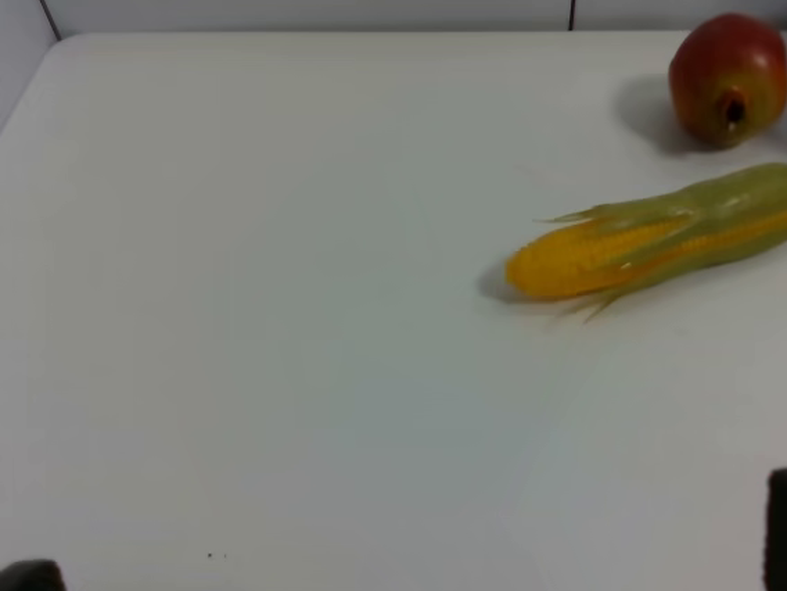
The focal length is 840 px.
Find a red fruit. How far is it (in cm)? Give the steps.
Position in the image: (728, 74)
Endpoints: (728, 14), (728, 146)
Size in pixels = 146 - 14 = 132 px
True size ≈ 7.3 cm
Distance from the camera = focal length * true size / size in pixels = 840 * 7.3 / 132 = 46.5 cm
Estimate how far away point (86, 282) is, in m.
0.453
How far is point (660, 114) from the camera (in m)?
0.542
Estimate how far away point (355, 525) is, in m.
0.358
